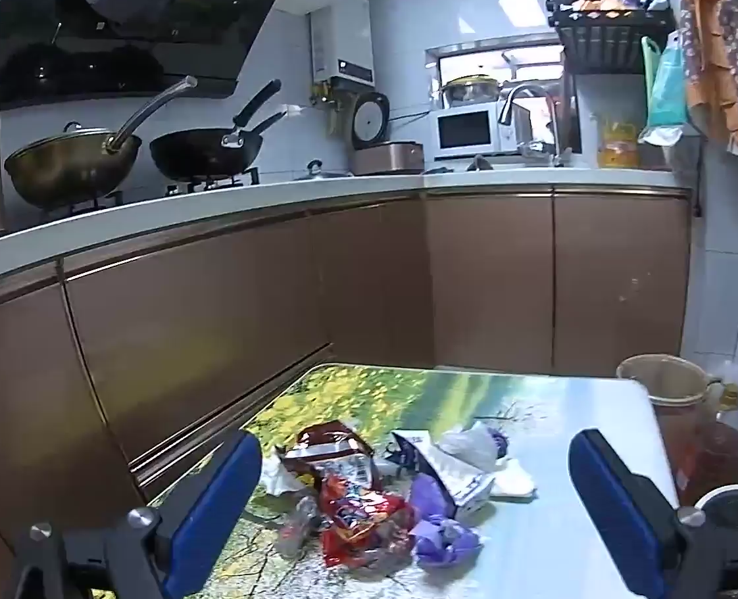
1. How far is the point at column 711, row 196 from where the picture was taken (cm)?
73.4
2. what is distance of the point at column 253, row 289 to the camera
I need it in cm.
75.5
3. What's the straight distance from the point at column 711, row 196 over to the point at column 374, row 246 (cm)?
94.1
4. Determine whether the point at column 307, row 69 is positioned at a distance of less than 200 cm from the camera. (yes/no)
yes
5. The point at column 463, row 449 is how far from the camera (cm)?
38.8
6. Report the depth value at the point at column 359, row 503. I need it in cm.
32.6
